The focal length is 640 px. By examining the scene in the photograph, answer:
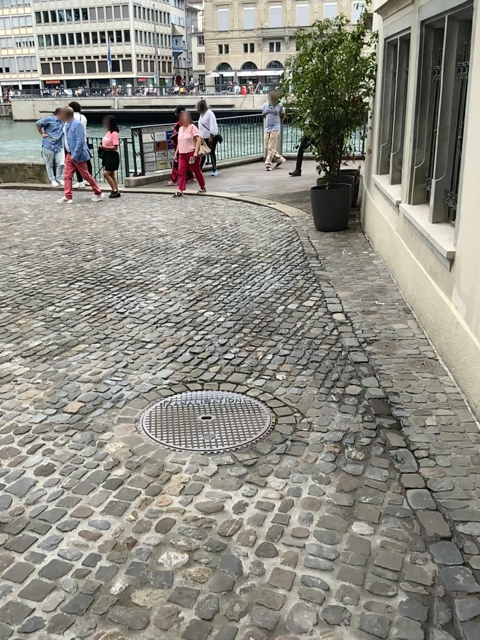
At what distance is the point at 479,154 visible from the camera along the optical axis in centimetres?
347

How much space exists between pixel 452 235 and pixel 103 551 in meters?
3.24

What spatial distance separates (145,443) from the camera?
3099 millimetres

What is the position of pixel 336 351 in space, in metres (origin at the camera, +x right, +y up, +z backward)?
(0.63, -0.21, -4.19)

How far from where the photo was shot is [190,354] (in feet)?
13.7

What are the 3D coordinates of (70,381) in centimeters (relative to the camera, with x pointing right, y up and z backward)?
(-102, -37, -379)

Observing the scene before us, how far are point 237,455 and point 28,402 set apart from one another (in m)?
1.30

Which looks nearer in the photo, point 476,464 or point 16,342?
point 476,464

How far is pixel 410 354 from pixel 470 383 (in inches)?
26.0

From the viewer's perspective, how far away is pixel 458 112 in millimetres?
4780

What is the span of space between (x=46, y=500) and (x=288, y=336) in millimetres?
2269

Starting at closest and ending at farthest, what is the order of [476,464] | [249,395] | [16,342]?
[476,464], [249,395], [16,342]

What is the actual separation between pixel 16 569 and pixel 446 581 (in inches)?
59.2

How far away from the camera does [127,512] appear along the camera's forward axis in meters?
2.54

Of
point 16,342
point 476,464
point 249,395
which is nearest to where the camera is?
point 476,464

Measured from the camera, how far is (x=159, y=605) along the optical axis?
2.06m

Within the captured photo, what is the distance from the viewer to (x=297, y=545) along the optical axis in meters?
2.36

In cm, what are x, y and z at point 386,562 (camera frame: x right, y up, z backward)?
(53, -87, -228)

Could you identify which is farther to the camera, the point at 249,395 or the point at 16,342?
the point at 16,342

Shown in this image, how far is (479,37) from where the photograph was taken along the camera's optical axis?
11.1 ft

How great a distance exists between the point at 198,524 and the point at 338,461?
793 mm

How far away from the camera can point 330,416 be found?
3.36 metres
